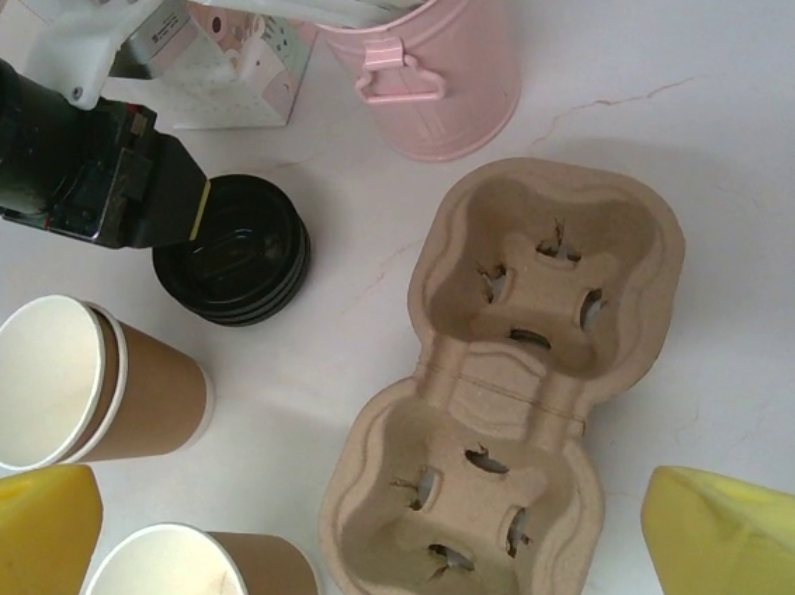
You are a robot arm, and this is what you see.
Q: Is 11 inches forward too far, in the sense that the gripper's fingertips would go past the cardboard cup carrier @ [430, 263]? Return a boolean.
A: true
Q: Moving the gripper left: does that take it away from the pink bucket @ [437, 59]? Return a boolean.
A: true
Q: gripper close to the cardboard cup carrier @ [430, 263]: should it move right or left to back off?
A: left
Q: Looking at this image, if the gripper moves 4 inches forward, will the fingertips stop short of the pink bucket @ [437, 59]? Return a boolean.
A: true
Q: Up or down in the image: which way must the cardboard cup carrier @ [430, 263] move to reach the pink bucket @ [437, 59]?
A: up
